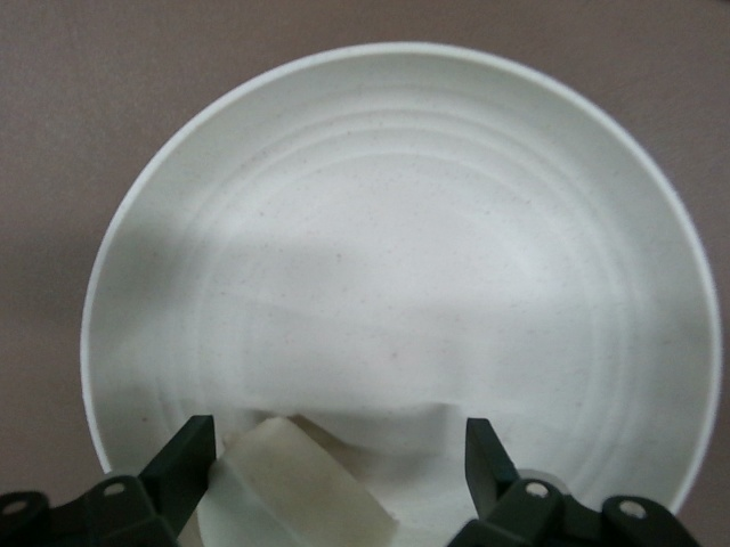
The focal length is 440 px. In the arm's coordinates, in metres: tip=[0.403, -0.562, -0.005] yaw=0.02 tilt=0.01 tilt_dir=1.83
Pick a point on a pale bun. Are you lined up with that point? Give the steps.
Pale bun: pixel (299, 492)
Spot straight below the gripper: (340, 445)
Offset right in the image ≈ -0.010 m
Offset up in the image ≈ 0.001 m
Image right, in the arm's axes = (cos(yaw), sin(yaw)) = (cos(0.02), sin(0.02)) = (1.000, 0.020)
Image up, in the arm's axes = (-sin(yaw), cos(yaw)) = (-0.020, 1.000)
Move = offset right × image right + offset up × image up = -0.010 × (1.000, 0.020) + 0.001 × (-0.020, 1.000) = (-0.010, 0.001) m
Target = tip + move = (0.403, -0.562) + (-0.010, 0.001) = (0.393, -0.561) m
Length of the move = √((-0.010)² + 0.001²) = 0.010 m
Lined up (within 0.02 m)? 0.010 < 0.02, so yes
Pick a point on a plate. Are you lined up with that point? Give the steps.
Plate: pixel (411, 262)
Spot straight below the gripper: (340, 445)
Offset right in the image ≈ 0.026 m
Offset up in the image ≈ 0.067 m
Image right, in the arm's axes = (cos(yaw), sin(yaw)) = (cos(0.02), sin(0.02)) = (1.000, 0.020)
Image up, in the arm's axes = (-sin(yaw), cos(yaw)) = (-0.020, 1.000)
Move = offset right × image right + offset up × image up = 0.026 × (1.000, 0.020) + 0.067 × (-0.020, 1.000) = (0.025, 0.068) m
Target = tip + move = (0.403, -0.562) + (0.025, 0.068) = (0.428, -0.494) m
Length of the move = √(0.025² + 0.068²) = 0.072 m
Lined up (within 0.02 m)? 0.072 ≥ 0.02, so no
